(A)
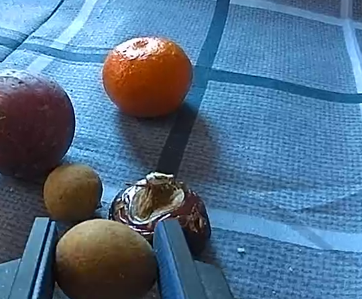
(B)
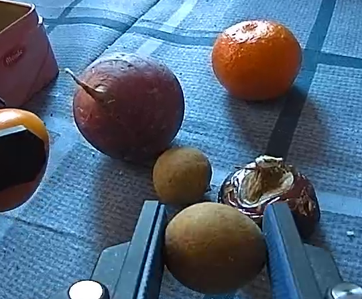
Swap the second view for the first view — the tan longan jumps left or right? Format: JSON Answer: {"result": "left"}
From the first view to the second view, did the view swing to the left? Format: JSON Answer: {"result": "yes"}
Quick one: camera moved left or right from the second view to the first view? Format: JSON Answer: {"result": "right"}
